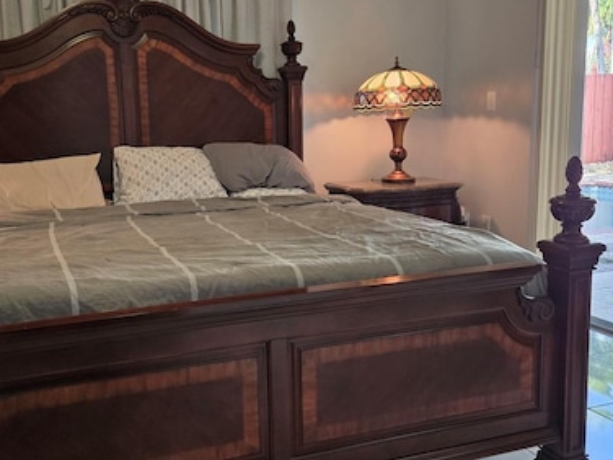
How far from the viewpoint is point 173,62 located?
3.88 m

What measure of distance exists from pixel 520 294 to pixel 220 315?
3.11ft

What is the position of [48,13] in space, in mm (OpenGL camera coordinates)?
(-1405, 1176, -3726)

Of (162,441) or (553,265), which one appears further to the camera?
(553,265)

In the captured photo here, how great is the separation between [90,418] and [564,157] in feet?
10.2

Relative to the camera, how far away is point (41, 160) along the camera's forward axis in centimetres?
356

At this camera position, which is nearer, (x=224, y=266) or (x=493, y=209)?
(x=224, y=266)

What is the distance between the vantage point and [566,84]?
3.94 metres

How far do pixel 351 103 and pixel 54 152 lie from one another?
1917 mm

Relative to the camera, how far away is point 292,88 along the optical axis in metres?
4.16

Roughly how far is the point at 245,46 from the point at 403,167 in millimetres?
1459

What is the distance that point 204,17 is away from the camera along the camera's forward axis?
159 inches

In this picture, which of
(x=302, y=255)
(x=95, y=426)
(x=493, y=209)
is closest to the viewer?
(x=95, y=426)

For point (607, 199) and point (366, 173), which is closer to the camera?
point (607, 199)

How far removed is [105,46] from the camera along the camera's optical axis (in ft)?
12.2

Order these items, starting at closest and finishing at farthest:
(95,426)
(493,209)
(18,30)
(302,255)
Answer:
(95,426)
(302,255)
(18,30)
(493,209)

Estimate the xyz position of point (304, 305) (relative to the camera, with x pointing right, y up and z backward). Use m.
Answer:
(-0.01, -0.20, -1.88)

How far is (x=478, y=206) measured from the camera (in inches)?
182

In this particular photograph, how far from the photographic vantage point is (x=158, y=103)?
3859 mm

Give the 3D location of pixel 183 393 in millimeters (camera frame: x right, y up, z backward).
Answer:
(-318, -422, -1800)

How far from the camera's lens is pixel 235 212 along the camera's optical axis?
10.0ft

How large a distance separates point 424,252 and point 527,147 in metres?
2.28

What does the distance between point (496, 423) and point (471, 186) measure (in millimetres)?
2640
